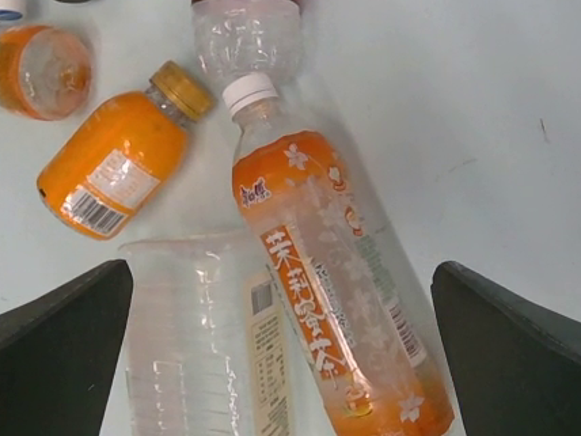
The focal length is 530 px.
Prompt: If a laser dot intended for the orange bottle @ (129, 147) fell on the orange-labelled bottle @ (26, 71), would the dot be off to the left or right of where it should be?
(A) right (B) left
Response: (B) left

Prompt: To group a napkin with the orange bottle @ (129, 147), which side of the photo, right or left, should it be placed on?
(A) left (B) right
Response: (A) left

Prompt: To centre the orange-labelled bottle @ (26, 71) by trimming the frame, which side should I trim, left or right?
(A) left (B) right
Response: (B) right

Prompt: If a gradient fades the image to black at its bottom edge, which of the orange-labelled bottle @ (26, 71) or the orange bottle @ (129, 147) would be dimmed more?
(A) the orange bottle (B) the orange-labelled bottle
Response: (A) the orange bottle

